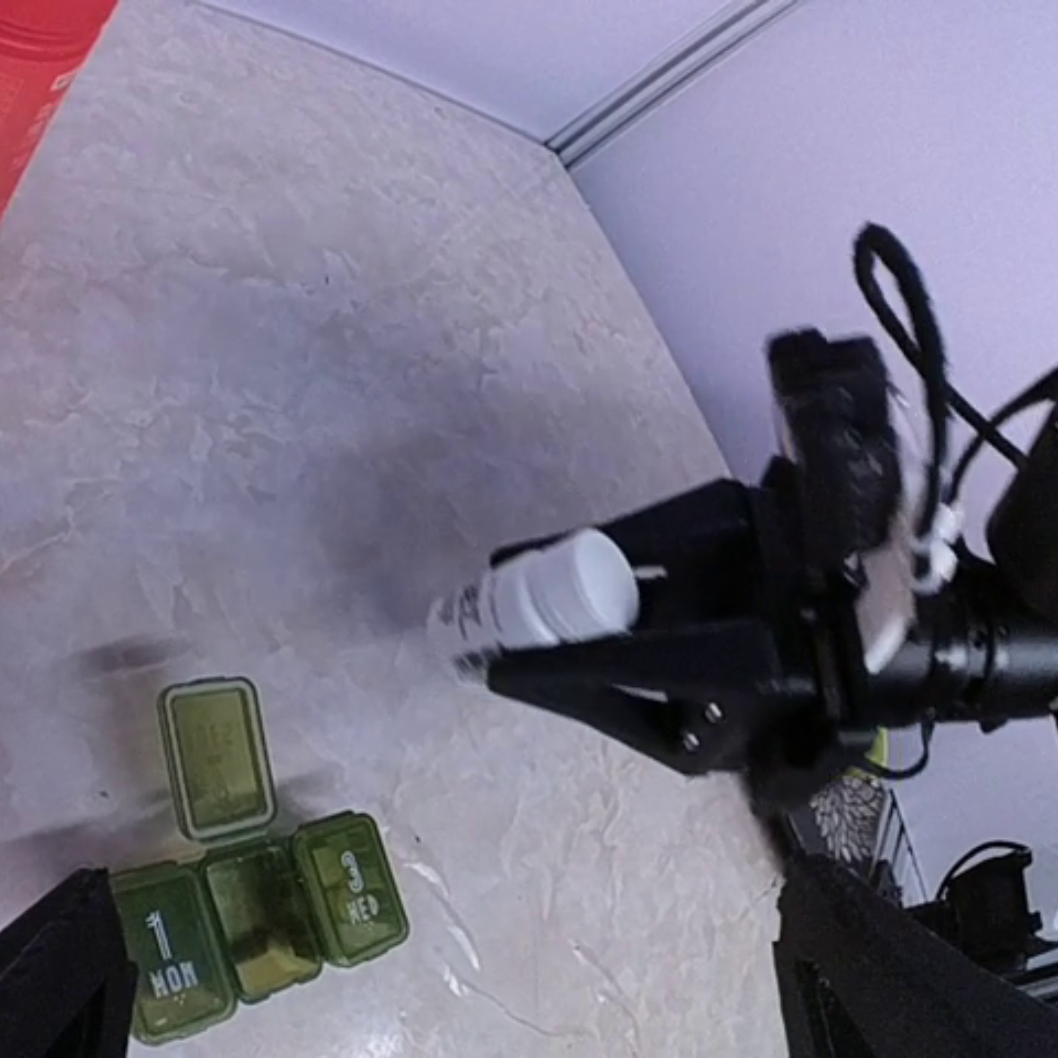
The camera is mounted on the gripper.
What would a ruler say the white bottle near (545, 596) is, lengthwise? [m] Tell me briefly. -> About 0.065 m.
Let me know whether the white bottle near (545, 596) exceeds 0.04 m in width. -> No.
